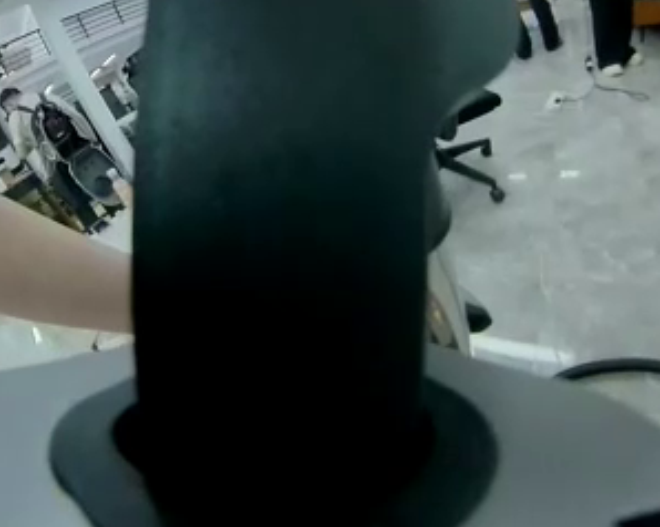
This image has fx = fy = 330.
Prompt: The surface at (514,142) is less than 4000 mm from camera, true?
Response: Yes.

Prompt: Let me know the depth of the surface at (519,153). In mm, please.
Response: 1543 mm.

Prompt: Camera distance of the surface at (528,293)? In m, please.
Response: 1.079 m.

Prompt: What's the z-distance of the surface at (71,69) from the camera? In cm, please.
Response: 260.9 cm.

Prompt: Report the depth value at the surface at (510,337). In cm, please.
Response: 101.5 cm.

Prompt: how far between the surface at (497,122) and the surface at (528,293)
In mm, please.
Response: 1217 mm.

